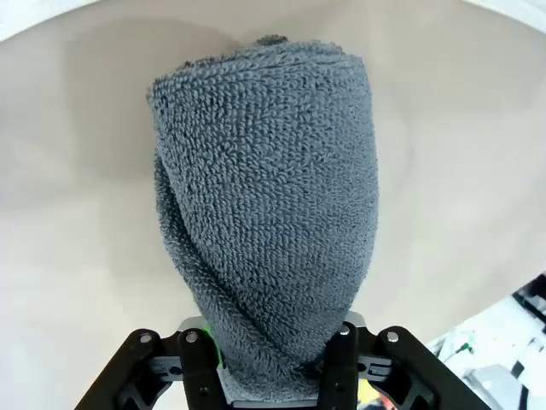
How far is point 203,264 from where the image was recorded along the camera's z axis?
0.298 ft

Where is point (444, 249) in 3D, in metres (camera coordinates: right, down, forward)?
(0.143, 0.033, 0.229)

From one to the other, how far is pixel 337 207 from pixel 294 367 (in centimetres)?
5.6

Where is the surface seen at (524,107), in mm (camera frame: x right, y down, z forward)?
(229, -93, 202)

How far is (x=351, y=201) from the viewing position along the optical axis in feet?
0.297

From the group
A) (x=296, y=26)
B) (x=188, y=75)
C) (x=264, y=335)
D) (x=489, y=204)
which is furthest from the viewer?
(x=489, y=204)

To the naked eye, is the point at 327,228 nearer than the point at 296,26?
Yes

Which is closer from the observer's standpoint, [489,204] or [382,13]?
[382,13]

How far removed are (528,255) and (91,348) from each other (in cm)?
47.7

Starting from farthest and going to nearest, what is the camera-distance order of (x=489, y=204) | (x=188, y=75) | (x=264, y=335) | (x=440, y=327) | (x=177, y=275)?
(x=440, y=327) → (x=489, y=204) → (x=177, y=275) → (x=264, y=335) → (x=188, y=75)

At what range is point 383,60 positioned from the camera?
0.153 metres

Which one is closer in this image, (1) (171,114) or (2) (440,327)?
(1) (171,114)

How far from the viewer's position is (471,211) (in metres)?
0.223

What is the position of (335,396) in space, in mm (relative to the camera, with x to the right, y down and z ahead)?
(18, 53, 76)

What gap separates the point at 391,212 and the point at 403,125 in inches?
2.28

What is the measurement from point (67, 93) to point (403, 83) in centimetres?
18.2

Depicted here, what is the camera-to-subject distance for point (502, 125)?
0.200 m

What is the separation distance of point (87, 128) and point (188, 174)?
0.086 metres

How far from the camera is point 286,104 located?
76mm

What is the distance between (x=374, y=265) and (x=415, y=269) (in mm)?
47

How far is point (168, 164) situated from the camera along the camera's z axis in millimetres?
82

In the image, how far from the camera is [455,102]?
7.01 inches

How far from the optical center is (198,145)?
0.077 meters
